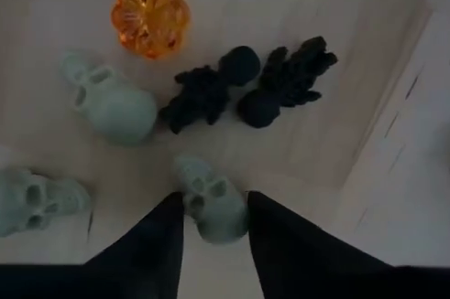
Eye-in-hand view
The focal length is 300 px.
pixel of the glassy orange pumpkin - (152, 20)
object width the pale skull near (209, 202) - 0.7 inches.
